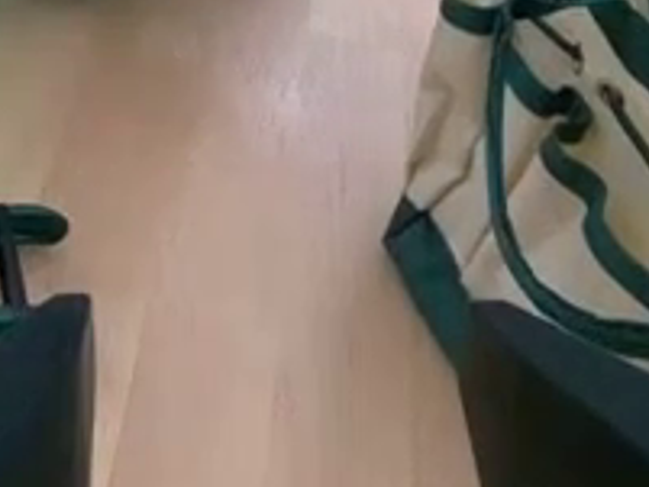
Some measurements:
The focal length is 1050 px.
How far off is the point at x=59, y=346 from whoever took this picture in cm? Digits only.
9.0

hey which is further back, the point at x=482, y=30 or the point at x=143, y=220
point at x=143, y=220

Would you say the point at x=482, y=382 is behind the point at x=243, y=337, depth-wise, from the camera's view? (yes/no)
no

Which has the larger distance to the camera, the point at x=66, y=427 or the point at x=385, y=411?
point at x=385, y=411

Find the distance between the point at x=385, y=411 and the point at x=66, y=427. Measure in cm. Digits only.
27.1

